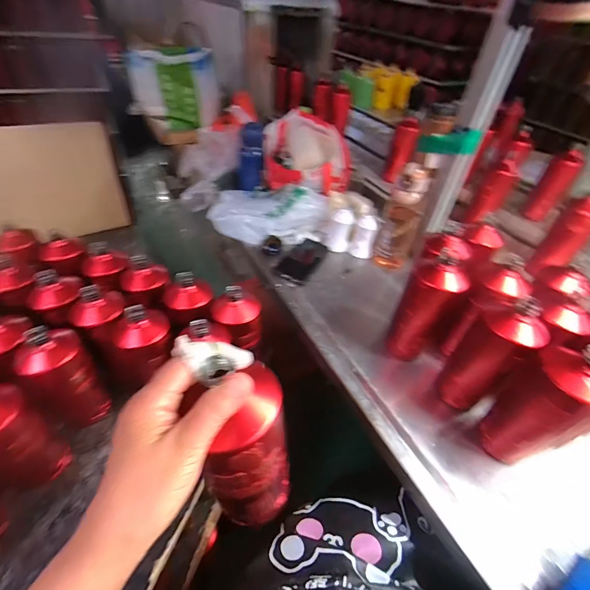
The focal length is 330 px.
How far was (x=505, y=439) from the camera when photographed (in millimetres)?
466

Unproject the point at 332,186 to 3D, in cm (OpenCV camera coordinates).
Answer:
(10.0, -29.0, 87.7)

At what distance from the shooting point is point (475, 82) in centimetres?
59.2

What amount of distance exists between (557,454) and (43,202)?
98.18 inches

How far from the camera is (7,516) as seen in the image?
49.0 cm

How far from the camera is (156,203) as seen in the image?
2.480 metres

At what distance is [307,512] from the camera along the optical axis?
499 mm

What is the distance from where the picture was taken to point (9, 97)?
174.3 centimetres

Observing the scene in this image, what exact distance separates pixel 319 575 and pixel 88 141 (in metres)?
2.188

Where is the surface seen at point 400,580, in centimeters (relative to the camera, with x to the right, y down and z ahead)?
(13.8, 37.4, 43.2)

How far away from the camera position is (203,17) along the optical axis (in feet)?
5.483

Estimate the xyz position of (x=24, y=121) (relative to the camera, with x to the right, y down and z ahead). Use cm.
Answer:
(-151.5, -97.2, 183.8)

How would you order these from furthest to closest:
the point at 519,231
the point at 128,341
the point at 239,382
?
the point at 519,231 > the point at 128,341 > the point at 239,382

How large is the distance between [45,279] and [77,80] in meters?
1.866

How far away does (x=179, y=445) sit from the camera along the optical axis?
0.657ft

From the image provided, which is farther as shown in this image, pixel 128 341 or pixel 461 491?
pixel 128 341

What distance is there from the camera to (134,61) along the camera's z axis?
3.866 ft

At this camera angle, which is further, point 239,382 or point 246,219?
point 246,219

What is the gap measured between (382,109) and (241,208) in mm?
1409

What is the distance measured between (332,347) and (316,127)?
0.613m

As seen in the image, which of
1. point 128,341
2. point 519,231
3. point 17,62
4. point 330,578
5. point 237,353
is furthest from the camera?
point 17,62

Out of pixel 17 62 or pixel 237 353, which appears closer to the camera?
pixel 237 353

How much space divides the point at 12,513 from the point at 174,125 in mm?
1219
